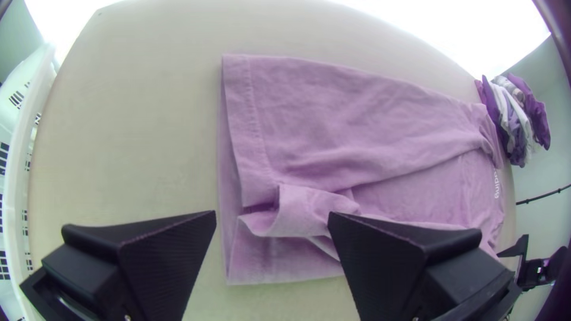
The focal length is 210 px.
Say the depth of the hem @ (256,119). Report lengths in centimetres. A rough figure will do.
Along the camera's viewing axis, the hem @ (256,119) is 17 centimetres out.

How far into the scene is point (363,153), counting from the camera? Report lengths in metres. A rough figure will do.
In camera coordinates, point (363,153) has a depth of 0.17 metres.

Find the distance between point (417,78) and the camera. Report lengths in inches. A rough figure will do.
The camera sees point (417,78) at a depth of 10 inches.

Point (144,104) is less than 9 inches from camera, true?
Yep.

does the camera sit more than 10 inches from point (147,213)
Nope.

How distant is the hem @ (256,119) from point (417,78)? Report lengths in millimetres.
distance from point (417,78) to the hem @ (256,119) is roughly 272 millimetres

